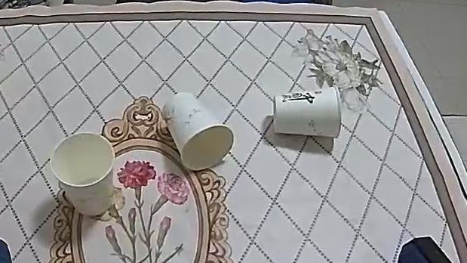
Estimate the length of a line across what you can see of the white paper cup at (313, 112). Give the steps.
Actual size ≈ 9.0 cm
Endpoints: (274, 112), (340, 112)
Size in pixels = 340 - 274 = 66 px
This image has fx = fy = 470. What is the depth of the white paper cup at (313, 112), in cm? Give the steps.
Distance from the camera = focal length × actual size / size in pixels = 470 × 9.0 / 66 = 64.1 cm
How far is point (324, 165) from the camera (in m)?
0.619
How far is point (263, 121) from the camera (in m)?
0.669
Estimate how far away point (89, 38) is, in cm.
78.0
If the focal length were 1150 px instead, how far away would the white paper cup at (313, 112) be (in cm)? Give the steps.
Distance from the camera = focal length × actual size / size in pixels = 1150 × 9.0 / 66 = 156.8 cm
